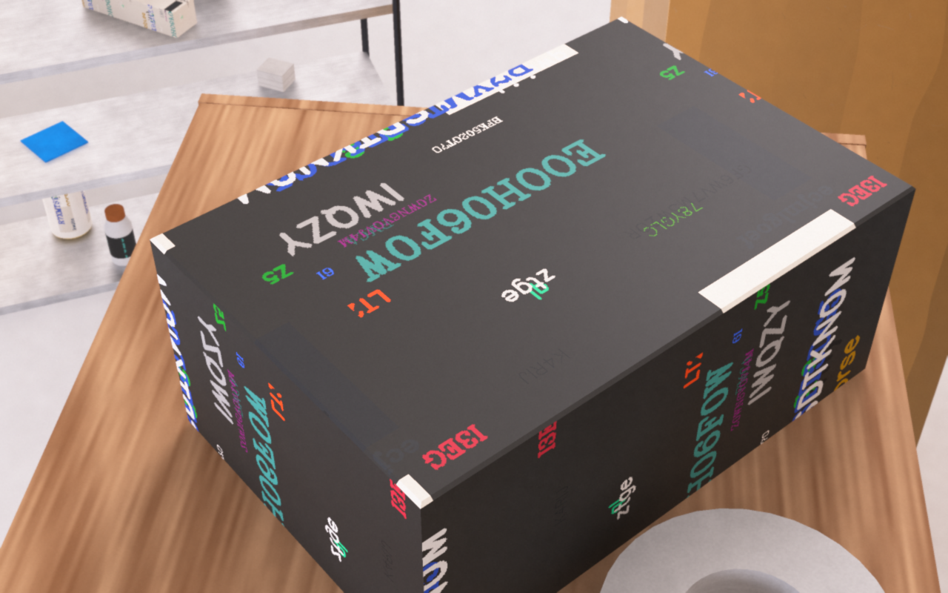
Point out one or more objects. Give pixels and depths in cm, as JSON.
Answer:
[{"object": "box", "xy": [528, 315], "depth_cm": 30.0}]

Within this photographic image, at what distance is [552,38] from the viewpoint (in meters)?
2.67

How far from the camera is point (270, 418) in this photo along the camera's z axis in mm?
308

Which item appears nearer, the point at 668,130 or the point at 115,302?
the point at 668,130

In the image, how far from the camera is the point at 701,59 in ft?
3.40

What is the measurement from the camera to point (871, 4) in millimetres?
997

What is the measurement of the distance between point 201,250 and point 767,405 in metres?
0.15

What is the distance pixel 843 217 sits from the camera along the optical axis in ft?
1.06

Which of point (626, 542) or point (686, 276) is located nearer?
point (686, 276)

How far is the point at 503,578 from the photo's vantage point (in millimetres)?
301

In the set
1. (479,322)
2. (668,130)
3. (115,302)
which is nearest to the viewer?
(479,322)

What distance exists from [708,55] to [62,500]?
78.2 centimetres

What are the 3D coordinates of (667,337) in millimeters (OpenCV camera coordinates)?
(42, 9, 295)

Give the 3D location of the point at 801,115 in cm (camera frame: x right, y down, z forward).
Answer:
(25.8, -14.3, 106.7)

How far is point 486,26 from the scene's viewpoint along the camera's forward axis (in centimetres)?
270.2

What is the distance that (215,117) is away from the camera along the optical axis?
46.7 cm

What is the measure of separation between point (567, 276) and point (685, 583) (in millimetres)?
74

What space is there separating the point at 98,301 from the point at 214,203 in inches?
69.13
